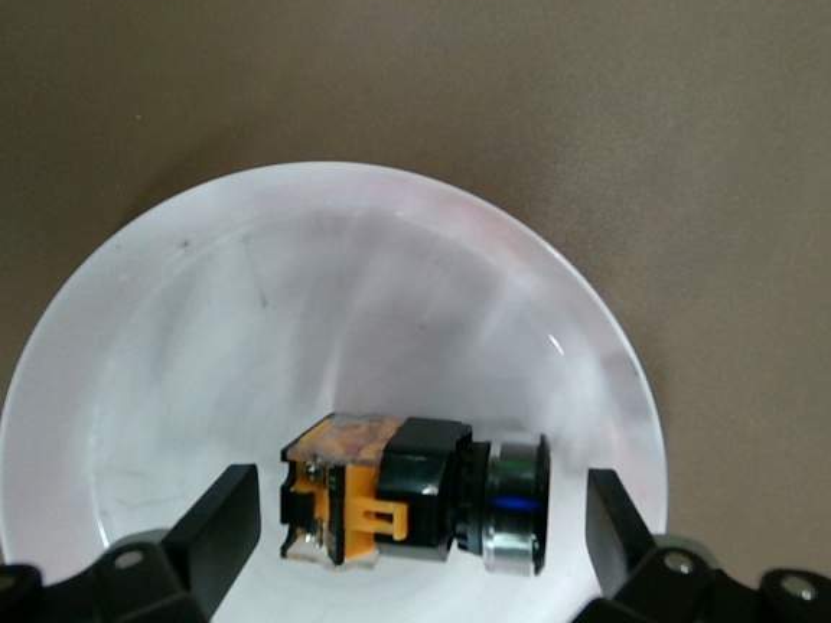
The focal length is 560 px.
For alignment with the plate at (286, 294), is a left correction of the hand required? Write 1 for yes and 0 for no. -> 1
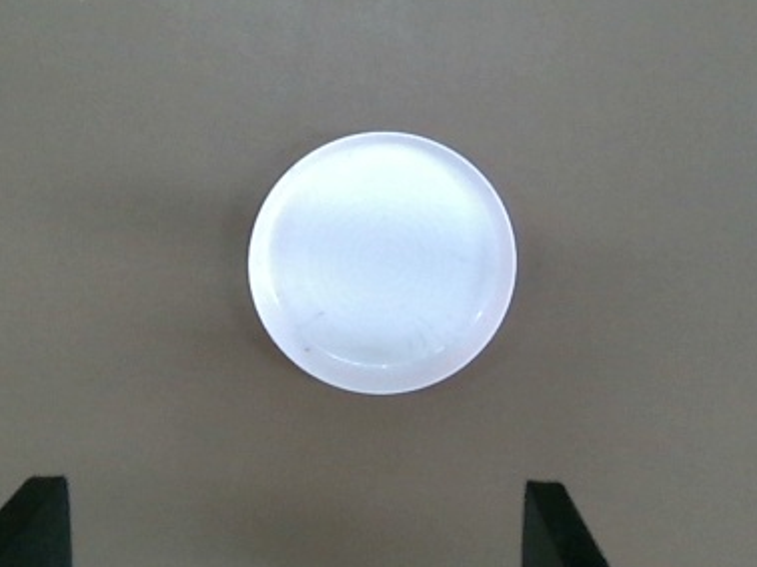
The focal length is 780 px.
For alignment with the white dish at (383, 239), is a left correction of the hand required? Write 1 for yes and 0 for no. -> 0
